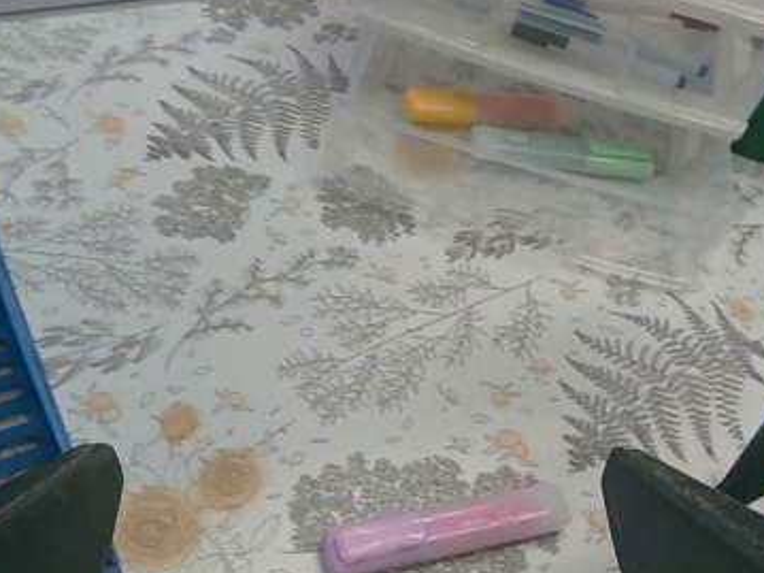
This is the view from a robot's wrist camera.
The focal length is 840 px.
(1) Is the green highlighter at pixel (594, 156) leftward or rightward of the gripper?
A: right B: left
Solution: A
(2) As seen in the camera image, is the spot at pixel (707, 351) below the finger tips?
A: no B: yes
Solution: A
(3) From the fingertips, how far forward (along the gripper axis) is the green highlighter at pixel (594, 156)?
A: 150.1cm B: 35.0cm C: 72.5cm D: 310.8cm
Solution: B
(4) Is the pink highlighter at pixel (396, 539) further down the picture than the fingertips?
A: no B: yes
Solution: B
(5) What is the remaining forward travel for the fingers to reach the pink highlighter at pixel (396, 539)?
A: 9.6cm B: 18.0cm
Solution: A
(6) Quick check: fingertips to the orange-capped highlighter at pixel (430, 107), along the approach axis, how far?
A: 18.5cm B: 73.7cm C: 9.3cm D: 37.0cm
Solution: D
